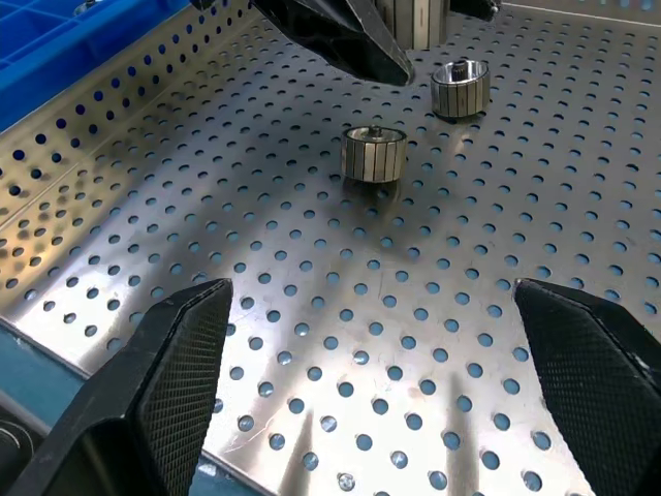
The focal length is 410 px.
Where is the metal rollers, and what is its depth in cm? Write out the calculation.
Pixel: (374, 151)
Endpoints: (341, 151), (405, 158)
Span in pixels = √((405 − 341)² + (158 − 151)²) = 64 px
Physical span ≈ 3.5 cm
Distance = focal length × physical span ÷ span in pixels = 410 × 3.5 ÷ 64 = 22.4 cm
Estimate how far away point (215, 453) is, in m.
0.16
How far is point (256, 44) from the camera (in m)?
0.34
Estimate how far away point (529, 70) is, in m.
0.29
